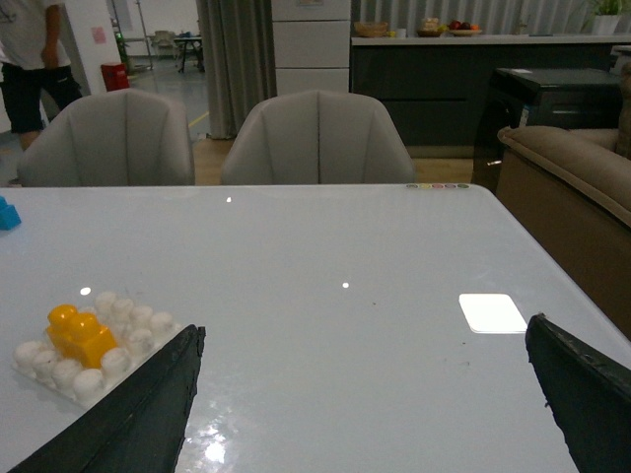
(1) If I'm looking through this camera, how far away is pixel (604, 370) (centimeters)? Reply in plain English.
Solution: The estimated depth of pixel (604, 370) from the camera is 7.6 cm.
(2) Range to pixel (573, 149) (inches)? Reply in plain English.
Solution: The distance between the lens and pixel (573, 149) is 49.8 in.
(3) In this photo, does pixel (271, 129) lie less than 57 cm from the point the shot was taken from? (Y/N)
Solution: N.
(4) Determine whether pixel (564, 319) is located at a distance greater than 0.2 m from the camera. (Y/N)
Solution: Y.
